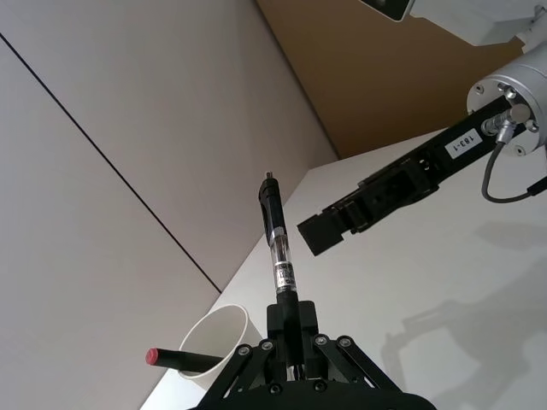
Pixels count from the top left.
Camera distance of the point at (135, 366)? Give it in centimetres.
48.7
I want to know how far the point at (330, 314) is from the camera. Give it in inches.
17.2
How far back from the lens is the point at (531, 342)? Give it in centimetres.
29.3
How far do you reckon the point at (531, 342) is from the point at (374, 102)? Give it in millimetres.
633
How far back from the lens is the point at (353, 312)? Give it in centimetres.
42.2
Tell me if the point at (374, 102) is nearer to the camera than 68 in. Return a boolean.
true
